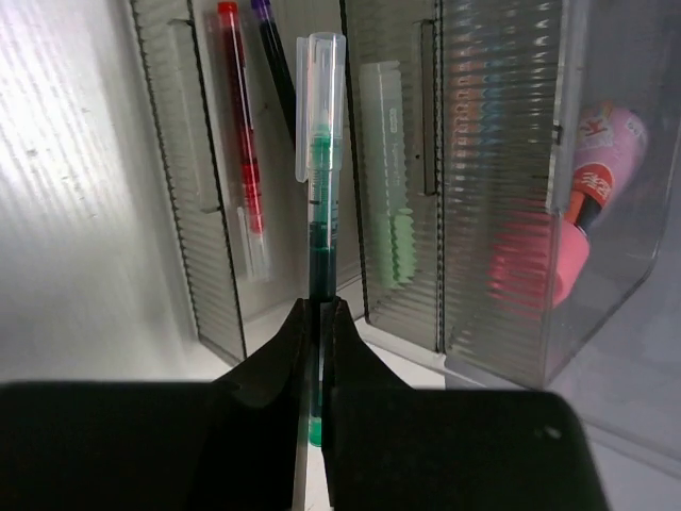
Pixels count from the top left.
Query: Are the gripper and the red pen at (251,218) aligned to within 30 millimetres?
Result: no
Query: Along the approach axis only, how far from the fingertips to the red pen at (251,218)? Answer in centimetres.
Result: 9 centimetres
